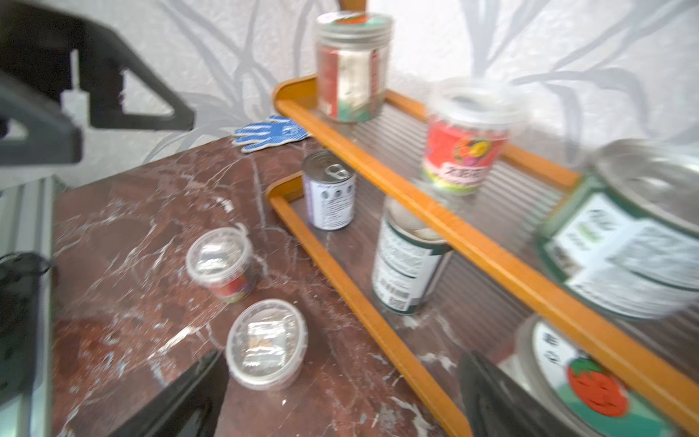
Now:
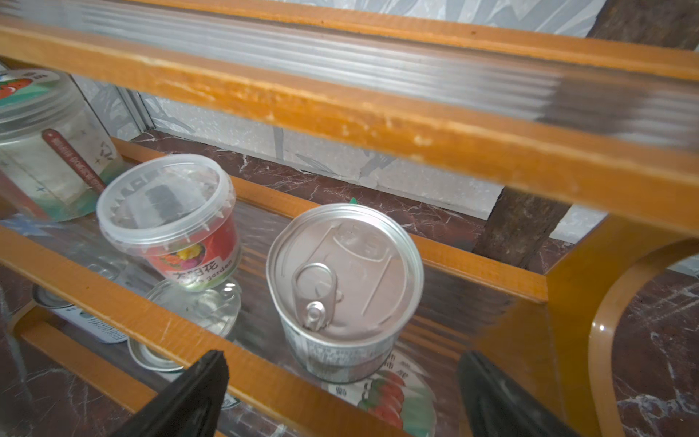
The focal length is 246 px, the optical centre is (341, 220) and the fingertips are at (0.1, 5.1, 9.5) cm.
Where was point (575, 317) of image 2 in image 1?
out of view
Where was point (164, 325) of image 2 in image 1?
[428, 201]
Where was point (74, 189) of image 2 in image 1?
[362, 100]
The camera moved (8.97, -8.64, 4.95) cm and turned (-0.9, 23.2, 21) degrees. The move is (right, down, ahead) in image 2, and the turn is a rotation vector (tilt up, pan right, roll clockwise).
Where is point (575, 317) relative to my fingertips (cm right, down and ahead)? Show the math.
Same point in image 1: out of view, so can't triangulate
Estimated depth ≈ 14.7 cm
Right of the camera ≈ 14.0 cm
Down from the camera ≈ 5.4 cm
From the fingertips = (right, down, depth) - fingertips = (14.0, 5.4, 14.7) - (0.1, 5.1, 9.5) = (13.9, 0.3, 5.2) cm
Would the fingertips close on that exact spot? no
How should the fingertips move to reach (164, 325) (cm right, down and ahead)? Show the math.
Same point in image 1: (428, 201)
Lens distortion: small
Corrected for the turn = (428, 201) rotated by (0.9, -23.2, -21) degrees = (315, 187)
Parallax in x = 315 - 164 = 151 px
Pixels from centre = 315 - 341 = -26 px
Depth = (focal length · move right - pixels from centre · move ahead) / parallax = (246 · 8.97 - (-26) · 4.95) / 151 = (2206.62 - (-128.7)) / 151 = 2335.32 / 151 = 15.5 cm
Right of the camera ≈ -11.2 cm
Down from the camera ≈ 6.2 cm
From the fingertips = (right, down, depth) - fingertips = (-11.2, 6.2, 15.5) - (0.1, 5.1, 9.5) = (-11.3, 1.1, 6.0) cm
Would the fingertips close on that exact spot? no
